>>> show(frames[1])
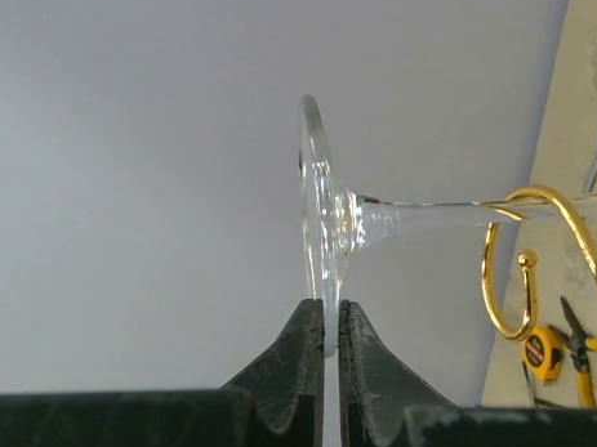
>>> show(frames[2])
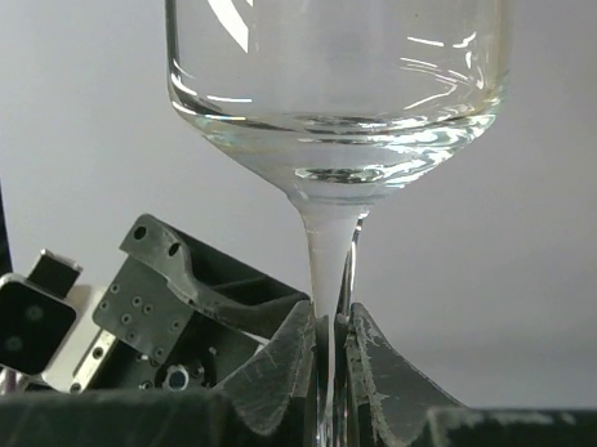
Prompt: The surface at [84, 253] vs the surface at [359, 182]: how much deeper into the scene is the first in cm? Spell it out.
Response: sixty-seven centimetres

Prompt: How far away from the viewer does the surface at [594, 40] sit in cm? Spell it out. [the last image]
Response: fifty-three centimetres

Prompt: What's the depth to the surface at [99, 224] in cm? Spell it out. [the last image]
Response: seventy-four centimetres

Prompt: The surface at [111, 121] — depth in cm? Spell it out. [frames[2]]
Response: sixty-six centimetres

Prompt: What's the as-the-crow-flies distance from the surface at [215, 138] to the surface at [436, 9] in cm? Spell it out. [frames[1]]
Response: thirty-one centimetres

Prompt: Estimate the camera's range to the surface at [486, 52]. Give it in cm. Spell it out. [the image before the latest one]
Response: sixty-eight centimetres

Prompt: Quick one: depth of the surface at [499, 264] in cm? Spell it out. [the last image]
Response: sixty-nine centimetres

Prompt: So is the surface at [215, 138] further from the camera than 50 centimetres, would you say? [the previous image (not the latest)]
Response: yes

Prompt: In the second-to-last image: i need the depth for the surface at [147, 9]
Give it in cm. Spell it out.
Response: sixty-two centimetres

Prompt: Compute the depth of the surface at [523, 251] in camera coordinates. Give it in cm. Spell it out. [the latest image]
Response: sixty-seven centimetres

